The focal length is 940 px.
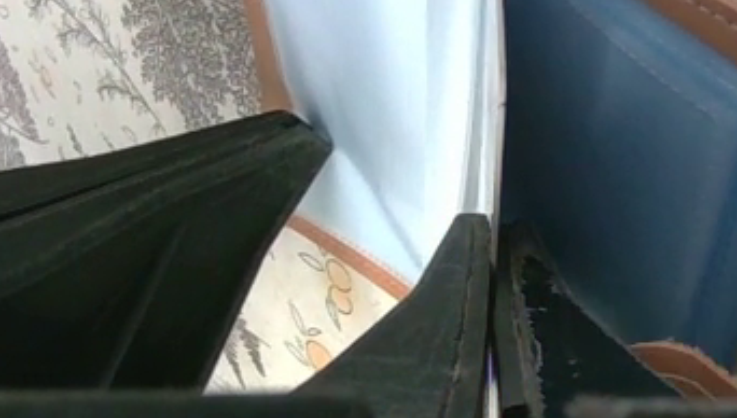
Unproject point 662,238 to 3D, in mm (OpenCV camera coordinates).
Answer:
(39, 4, 122)

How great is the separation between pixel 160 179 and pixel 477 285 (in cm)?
10.2

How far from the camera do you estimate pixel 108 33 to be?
0.963ft

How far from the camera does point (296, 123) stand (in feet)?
0.694

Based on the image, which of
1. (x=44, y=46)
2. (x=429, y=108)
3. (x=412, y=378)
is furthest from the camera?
(x=44, y=46)

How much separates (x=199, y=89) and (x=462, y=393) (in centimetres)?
19.7

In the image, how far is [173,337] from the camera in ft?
0.688

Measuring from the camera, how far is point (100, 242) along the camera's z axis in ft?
0.617

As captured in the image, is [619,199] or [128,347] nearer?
[619,199]

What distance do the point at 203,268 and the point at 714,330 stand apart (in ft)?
0.389

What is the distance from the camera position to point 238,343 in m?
0.312

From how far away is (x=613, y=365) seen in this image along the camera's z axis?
3.35 inches

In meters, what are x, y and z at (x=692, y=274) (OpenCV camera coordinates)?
(0.042, 0.009, 0.118)

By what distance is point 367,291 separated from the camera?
0.237 metres

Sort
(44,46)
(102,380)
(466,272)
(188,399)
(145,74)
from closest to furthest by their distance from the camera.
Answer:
(188,399) < (466,272) < (102,380) < (145,74) < (44,46)

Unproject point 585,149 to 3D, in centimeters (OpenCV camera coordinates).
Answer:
(3.1, -0.8, 13.2)

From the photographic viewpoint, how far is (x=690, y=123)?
110 millimetres

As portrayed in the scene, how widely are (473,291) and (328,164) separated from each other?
0.114 m

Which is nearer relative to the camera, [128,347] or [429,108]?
[429,108]

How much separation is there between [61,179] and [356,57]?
0.208 ft

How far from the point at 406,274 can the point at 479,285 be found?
99 millimetres

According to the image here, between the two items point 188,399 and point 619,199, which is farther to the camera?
point 619,199

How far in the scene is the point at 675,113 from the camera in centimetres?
11.2
